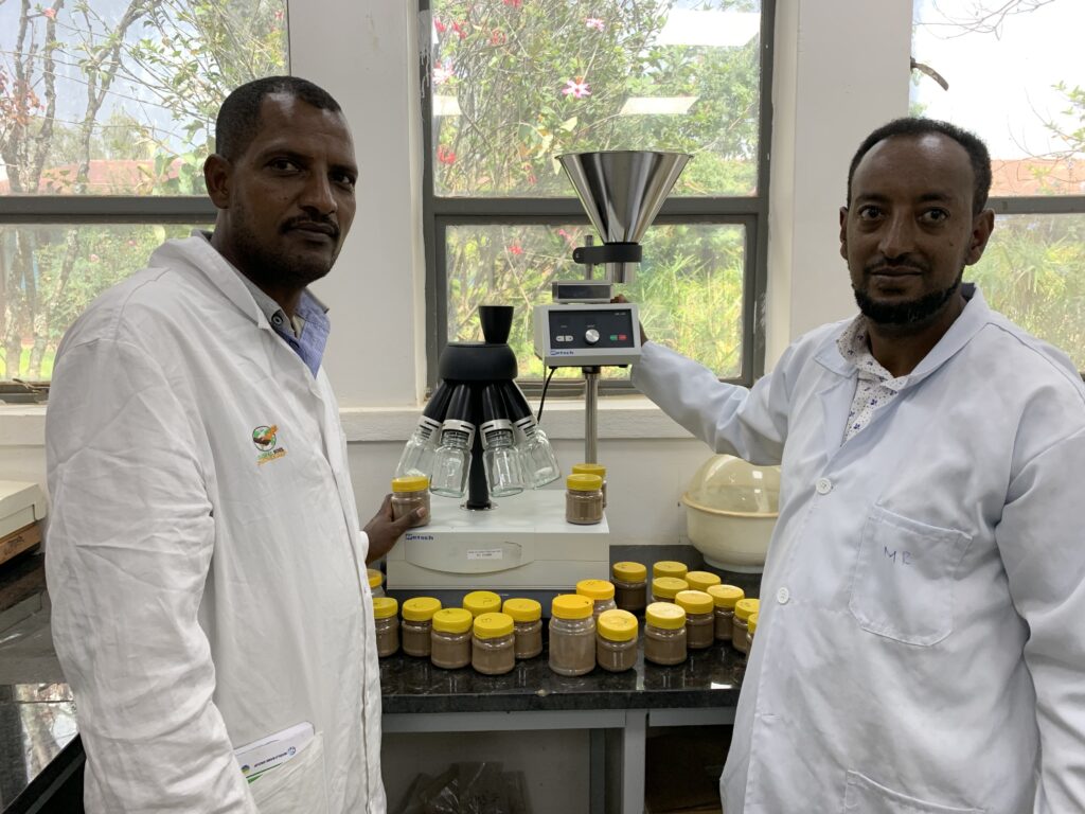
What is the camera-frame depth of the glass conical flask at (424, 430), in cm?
164.7
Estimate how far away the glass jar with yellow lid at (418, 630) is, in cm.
144.8
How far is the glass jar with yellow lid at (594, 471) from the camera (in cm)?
165.6
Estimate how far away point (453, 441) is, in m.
1.607
